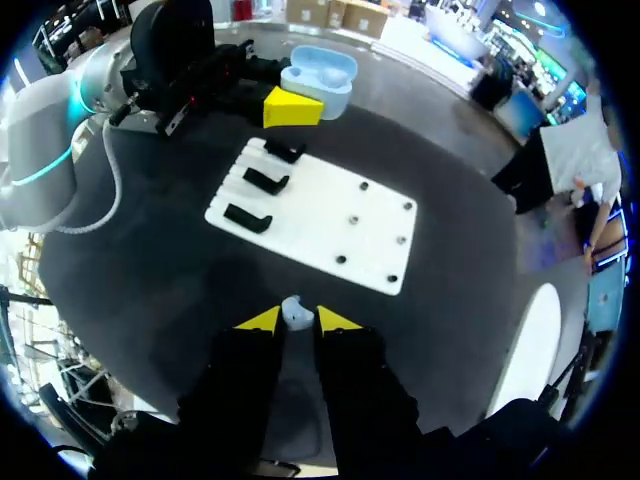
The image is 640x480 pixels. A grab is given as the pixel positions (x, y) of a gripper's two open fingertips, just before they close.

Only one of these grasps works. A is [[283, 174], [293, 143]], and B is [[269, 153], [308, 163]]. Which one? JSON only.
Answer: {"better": "A", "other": "finger_hits_object"}

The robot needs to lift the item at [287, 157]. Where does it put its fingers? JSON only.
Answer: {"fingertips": [[260, 156], [309, 155]]}

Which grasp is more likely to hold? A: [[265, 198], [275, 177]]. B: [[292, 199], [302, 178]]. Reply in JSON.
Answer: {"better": "A", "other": "slips"}

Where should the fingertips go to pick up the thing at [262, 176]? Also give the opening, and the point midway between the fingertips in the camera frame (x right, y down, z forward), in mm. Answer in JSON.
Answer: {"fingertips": [[259, 197], [271, 173]], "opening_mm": 42, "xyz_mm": [-60, -68, 289]}

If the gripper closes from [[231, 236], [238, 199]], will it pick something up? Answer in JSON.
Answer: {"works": true}

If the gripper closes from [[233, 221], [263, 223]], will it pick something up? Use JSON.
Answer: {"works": false, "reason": "too_narrow"}

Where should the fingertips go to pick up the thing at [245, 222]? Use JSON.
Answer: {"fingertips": [[242, 237], [253, 208]]}

